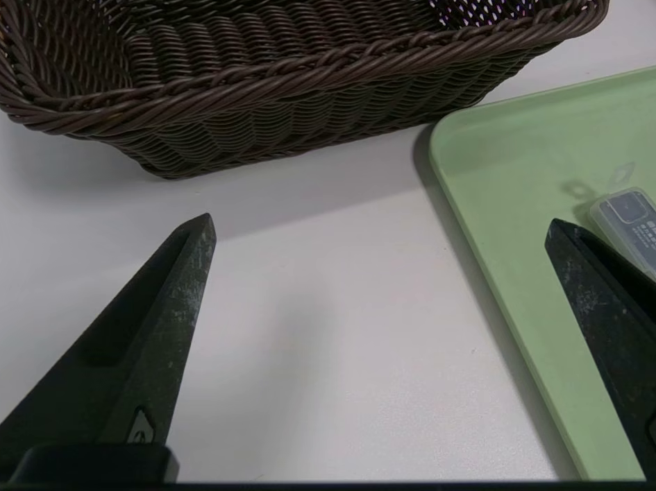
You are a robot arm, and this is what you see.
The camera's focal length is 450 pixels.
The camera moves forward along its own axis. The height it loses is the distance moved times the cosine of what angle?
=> 26°
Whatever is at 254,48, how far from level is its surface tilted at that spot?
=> 3°
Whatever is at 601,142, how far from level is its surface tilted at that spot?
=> 0°
